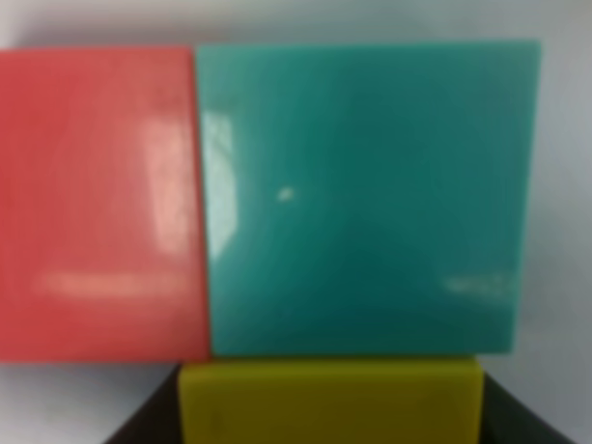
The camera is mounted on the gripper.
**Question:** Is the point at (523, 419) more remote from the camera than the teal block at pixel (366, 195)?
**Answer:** yes

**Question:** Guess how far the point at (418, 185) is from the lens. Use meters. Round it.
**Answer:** 0.08 meters

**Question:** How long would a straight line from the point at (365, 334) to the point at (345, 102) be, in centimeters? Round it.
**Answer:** 3 centimeters

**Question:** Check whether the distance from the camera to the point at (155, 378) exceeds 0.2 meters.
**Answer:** no

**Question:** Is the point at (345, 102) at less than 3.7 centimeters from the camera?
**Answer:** no

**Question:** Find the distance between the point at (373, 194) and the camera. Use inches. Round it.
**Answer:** 3 inches

